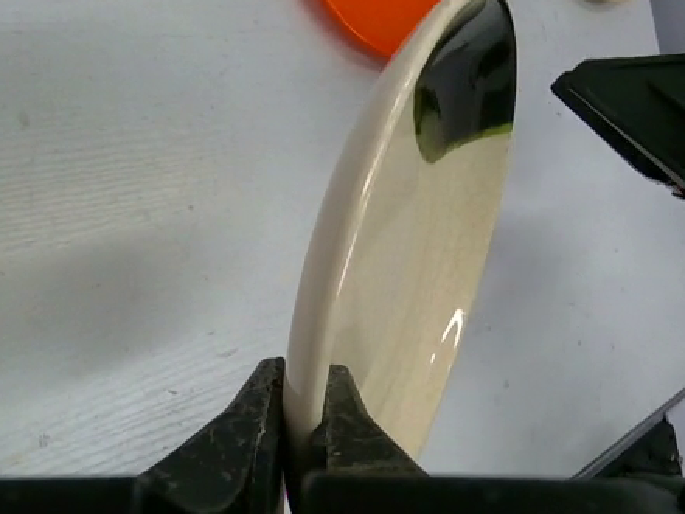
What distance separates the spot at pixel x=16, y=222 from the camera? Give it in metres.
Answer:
The distance between the lens and the spot at pixel x=16, y=222 is 0.279 m.
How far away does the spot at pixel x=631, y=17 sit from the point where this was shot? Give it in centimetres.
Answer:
In this image, the depth of the spot at pixel x=631, y=17 is roughly 60.9 cm.
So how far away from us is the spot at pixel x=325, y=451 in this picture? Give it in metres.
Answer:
From where the picture was taken, the spot at pixel x=325, y=451 is about 0.089 m away.
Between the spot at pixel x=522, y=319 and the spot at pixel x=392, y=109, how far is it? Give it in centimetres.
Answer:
Going straight from the spot at pixel x=392, y=109 to the spot at pixel x=522, y=319 covers 40.3 cm.
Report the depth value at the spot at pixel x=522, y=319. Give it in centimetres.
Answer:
The distance between the lens and the spot at pixel x=522, y=319 is 48.5 cm.
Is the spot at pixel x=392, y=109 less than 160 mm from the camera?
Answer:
yes
